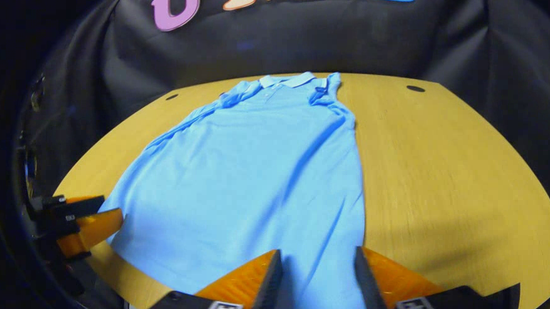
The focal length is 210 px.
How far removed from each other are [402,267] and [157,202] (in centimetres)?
26.0

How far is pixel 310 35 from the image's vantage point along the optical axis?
21.74 inches

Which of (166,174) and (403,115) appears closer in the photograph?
(166,174)

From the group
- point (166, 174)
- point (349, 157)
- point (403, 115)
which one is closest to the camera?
point (349, 157)

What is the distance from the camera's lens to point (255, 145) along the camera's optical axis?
0.920ft

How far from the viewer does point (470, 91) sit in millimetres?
478

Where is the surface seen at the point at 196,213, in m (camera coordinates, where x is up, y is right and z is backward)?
(-0.068, -0.086, -0.194)

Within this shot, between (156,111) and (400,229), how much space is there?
27.29 inches

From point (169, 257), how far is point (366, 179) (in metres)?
0.23

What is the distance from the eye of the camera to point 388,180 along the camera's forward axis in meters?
0.19

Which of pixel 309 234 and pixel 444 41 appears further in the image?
pixel 444 41

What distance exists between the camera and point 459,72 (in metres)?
0.46

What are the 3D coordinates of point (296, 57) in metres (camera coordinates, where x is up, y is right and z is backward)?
(0.381, 0.057, -0.621)

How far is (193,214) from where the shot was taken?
194 millimetres

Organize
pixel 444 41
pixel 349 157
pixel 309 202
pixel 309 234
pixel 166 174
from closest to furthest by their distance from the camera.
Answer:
pixel 309 234 → pixel 309 202 → pixel 349 157 → pixel 166 174 → pixel 444 41

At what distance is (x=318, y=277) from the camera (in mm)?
122

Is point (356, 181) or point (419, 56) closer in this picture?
point (356, 181)

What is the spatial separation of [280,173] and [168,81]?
2.458ft

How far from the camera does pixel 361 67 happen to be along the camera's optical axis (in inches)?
23.18

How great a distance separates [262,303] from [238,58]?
2.532 feet

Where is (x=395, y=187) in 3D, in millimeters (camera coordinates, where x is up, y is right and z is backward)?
(-38, 125, -179)

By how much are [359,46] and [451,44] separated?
0.38 m

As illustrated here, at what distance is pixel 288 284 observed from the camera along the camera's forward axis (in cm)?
12.1
